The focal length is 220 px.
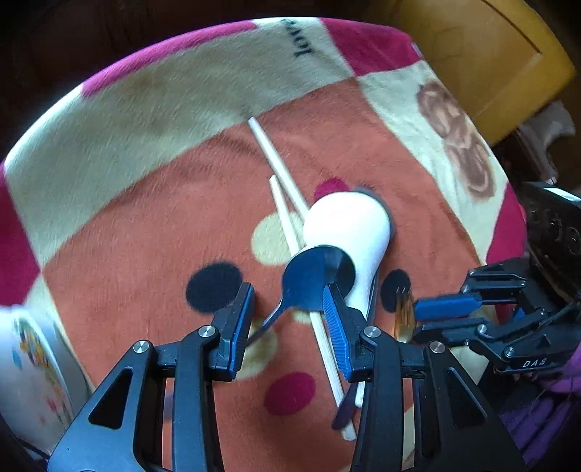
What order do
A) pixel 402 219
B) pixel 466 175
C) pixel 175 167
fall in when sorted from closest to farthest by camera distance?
pixel 175 167
pixel 402 219
pixel 466 175

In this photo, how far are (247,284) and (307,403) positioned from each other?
0.087 metres

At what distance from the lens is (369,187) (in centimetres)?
16.7

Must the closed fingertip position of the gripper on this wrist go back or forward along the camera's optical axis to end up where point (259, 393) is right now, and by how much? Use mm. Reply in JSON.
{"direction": "back", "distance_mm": 20}

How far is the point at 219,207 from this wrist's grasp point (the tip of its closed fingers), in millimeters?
70

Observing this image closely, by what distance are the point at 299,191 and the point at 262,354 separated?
10.8 cm

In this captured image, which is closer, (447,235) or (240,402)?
(240,402)

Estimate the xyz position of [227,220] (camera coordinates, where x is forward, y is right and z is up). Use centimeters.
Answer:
(13.6, -3.7, 1.1)

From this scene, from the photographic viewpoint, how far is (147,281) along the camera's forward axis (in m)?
0.115

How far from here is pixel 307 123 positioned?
17.0cm

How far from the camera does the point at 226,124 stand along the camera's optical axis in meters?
0.147

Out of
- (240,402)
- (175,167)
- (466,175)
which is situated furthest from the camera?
(466,175)

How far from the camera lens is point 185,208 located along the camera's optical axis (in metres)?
0.132

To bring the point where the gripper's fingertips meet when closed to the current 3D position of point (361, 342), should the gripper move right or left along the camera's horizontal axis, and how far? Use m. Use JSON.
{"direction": "right", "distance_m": 0.028}

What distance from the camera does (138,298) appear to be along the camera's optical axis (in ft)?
0.364

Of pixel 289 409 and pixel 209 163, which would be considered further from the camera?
pixel 209 163

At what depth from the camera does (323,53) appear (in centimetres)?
17.1

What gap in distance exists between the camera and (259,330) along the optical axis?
0.122m

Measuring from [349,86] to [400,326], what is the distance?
225mm

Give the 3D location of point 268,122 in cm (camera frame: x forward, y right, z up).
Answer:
(16.0, -1.5, 9.2)

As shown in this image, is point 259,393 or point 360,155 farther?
point 360,155

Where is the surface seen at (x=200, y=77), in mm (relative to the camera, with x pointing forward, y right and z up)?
(129, -67, 122)

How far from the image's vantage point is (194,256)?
126mm

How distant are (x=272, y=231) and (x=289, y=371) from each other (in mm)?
88

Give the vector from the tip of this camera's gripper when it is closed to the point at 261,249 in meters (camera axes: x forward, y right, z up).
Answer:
(0.005, -0.016, 0.028)

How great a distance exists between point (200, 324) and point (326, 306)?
7.2 cm

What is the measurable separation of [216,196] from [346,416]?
0.573ft
